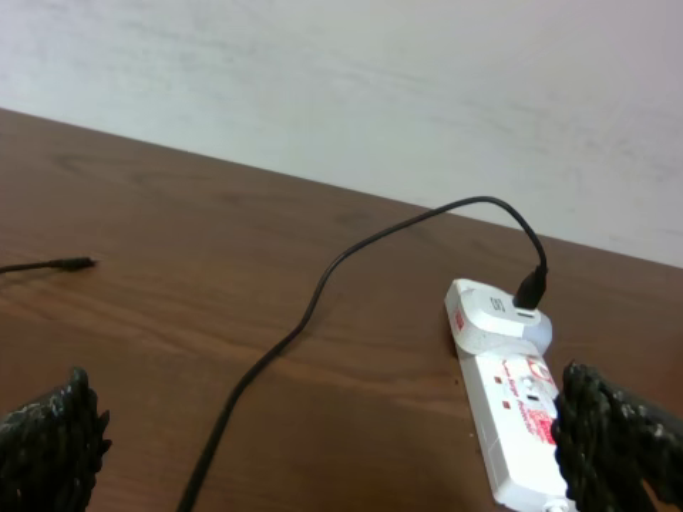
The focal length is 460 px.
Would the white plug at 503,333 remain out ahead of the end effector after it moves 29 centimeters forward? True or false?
False
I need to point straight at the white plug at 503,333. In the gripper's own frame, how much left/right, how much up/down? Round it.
It's 13 centimeters right and 12 centimeters down.
